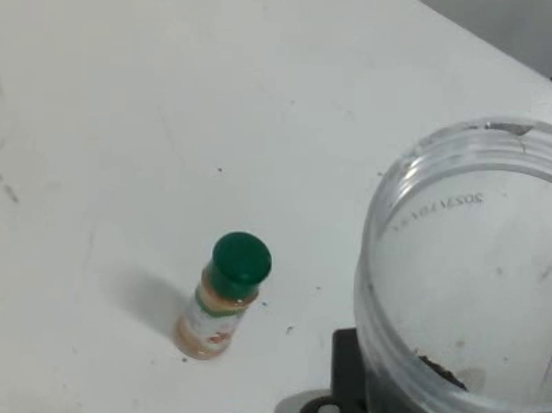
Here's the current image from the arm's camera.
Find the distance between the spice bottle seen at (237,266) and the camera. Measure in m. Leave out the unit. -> 0.496
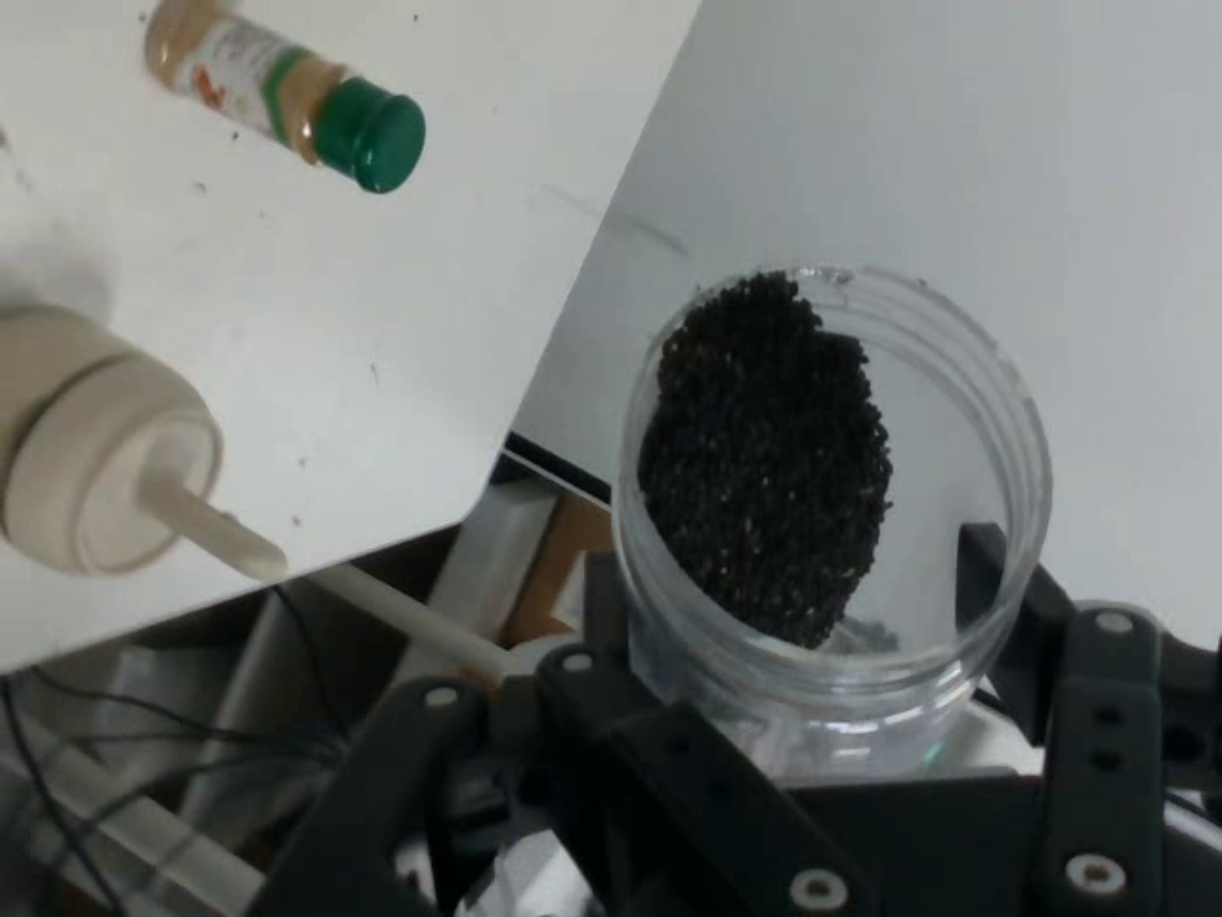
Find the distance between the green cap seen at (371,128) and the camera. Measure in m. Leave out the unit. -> 0.400
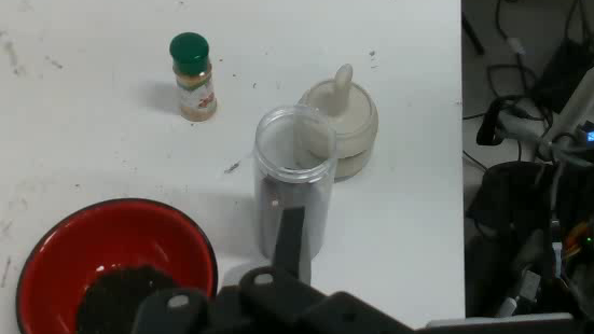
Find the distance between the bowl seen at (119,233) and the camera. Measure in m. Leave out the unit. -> 0.579
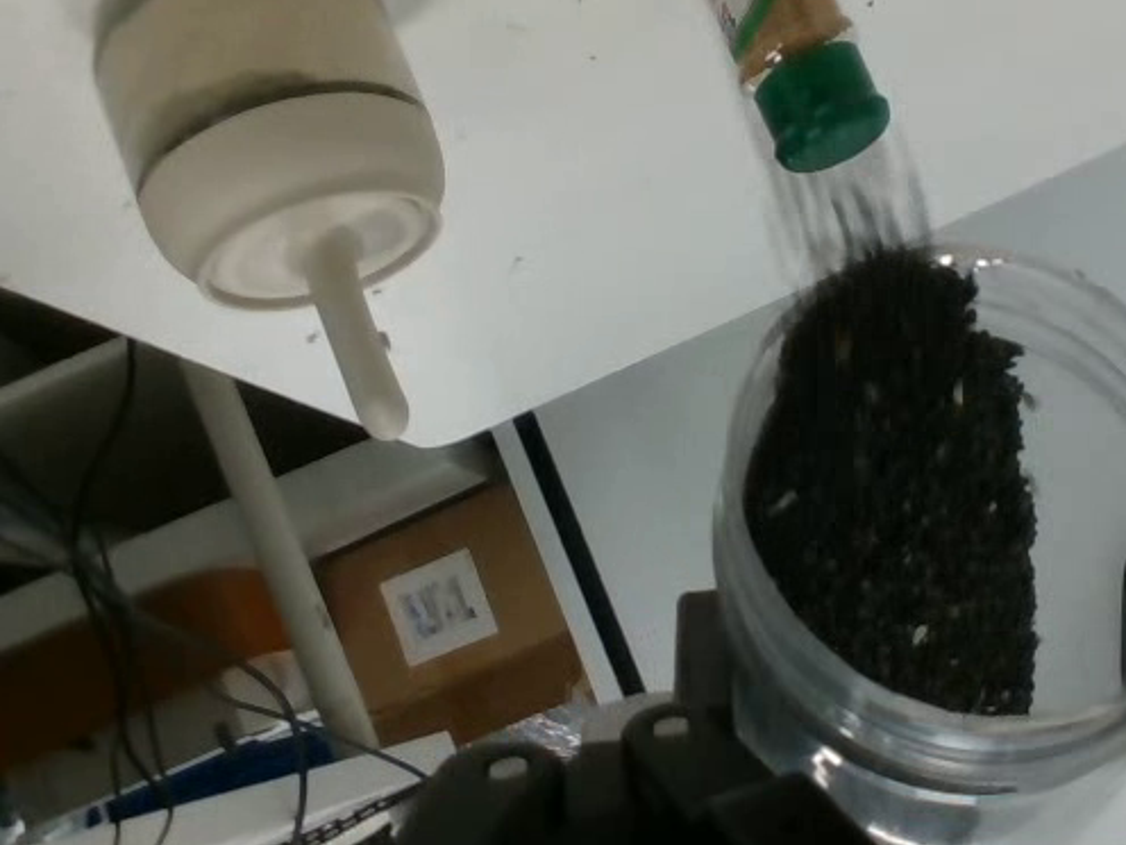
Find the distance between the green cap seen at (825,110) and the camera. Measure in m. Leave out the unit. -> 0.391
